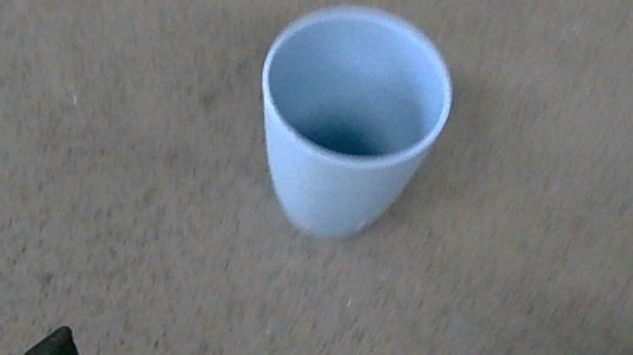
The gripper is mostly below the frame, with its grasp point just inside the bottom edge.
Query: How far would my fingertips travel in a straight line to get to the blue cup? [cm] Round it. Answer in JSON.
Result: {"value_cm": 25}
